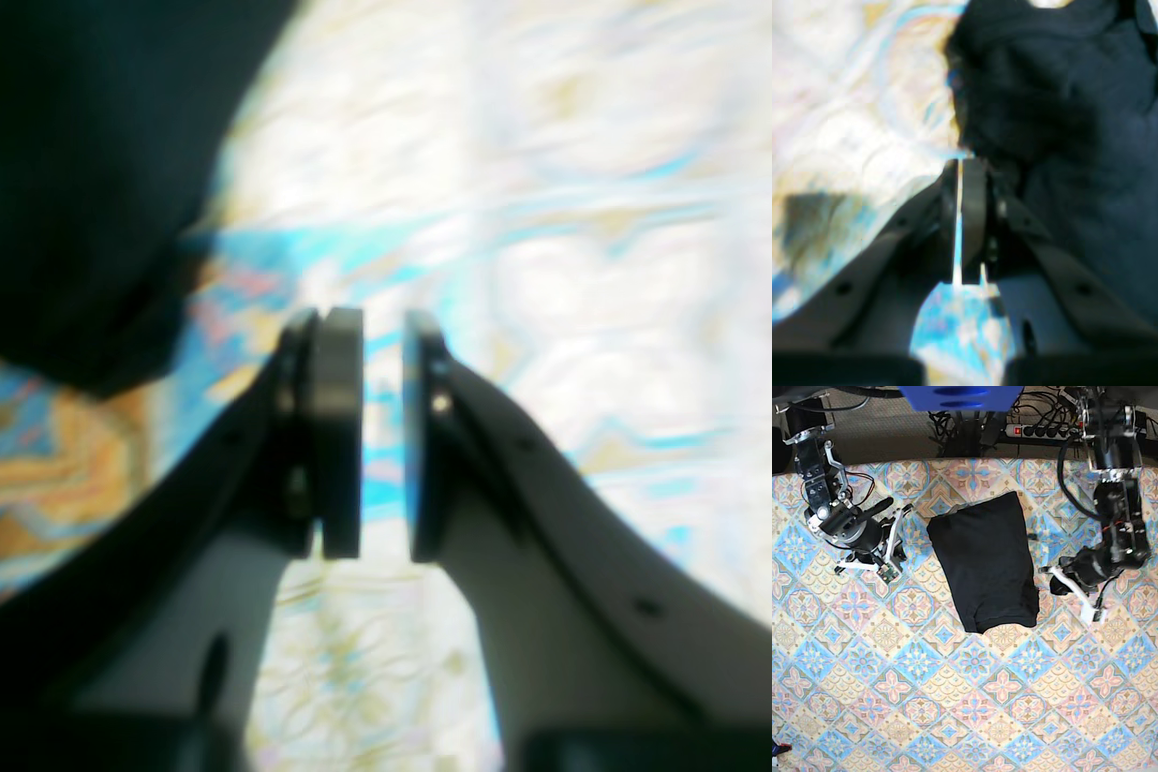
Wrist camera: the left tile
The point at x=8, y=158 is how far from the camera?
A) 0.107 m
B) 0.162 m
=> B
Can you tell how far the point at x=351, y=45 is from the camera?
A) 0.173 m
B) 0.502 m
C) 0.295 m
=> A
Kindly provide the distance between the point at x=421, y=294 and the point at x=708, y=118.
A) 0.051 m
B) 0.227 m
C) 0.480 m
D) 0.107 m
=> D
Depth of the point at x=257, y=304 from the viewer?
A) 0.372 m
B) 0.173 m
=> B
